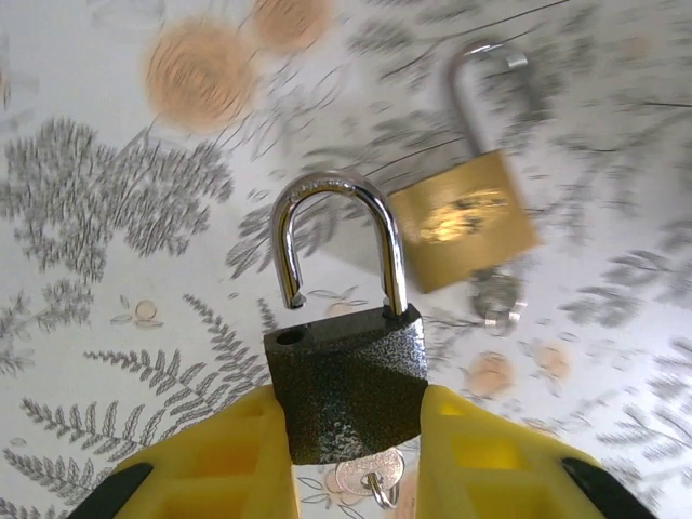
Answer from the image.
Input: Give the horizontal offset in the image from the fingertips to the brass padlock near (465, 222). Roughly is fine.
Output: Right: 0.04 m.
Input: I need the approach-axis distance from the fingertips to the brass padlock near (465, 222). Roughly is fine.
Output: Approximately 0.07 m.
Input: How far do you have to raise or lower the gripper, in its own frame, to point straight at the brass padlock near (465, 222)? Roughly is fine.
Output: Up: 0.02 m.
Input: How close are the fingertips to the small dark padlock near (349, 373), distance-wise? Roughly is fine.
Output: Approximately 0.02 m.
